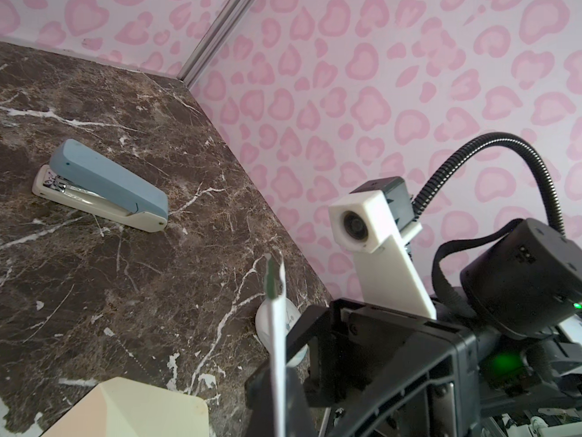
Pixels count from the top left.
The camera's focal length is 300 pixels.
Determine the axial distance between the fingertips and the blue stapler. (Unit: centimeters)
25.9 cm

